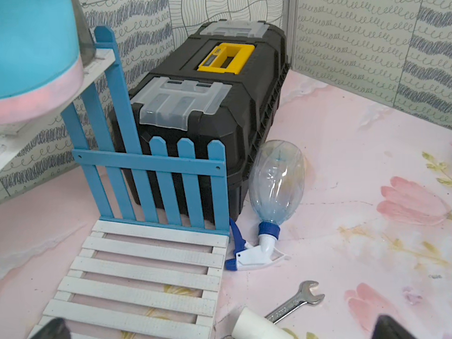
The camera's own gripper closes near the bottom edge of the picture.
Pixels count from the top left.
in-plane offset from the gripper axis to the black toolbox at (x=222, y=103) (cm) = right 0.2 / down 4.1
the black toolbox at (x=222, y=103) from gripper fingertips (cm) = 34.4
